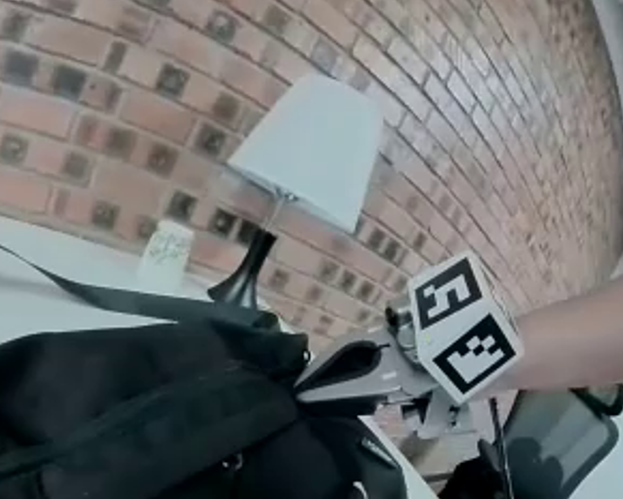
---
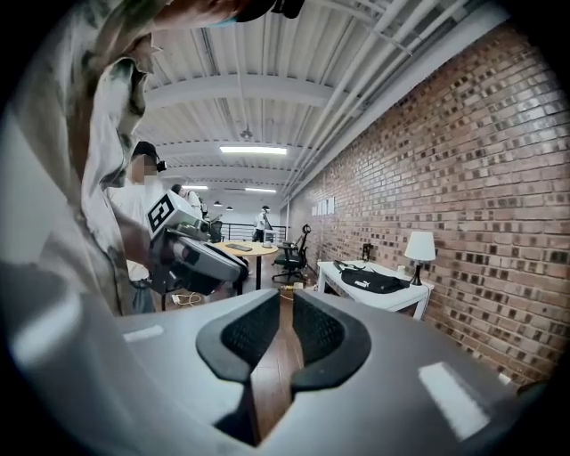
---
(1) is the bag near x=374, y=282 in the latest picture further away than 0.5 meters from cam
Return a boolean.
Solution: true
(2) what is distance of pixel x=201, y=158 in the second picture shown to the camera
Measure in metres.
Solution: 3.763
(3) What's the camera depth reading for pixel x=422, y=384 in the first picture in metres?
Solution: 0.242
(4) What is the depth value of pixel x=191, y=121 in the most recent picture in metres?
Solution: 1.991
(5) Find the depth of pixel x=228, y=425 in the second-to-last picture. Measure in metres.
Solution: 0.136
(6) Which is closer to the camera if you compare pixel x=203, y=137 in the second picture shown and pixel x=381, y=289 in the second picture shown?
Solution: pixel x=381, y=289 in the second picture shown
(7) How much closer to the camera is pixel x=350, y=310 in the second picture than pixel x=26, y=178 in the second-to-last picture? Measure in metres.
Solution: 0.324
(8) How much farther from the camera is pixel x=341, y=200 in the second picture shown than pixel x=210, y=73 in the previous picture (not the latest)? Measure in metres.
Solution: 1.513
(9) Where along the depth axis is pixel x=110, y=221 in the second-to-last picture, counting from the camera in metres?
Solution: 0.486
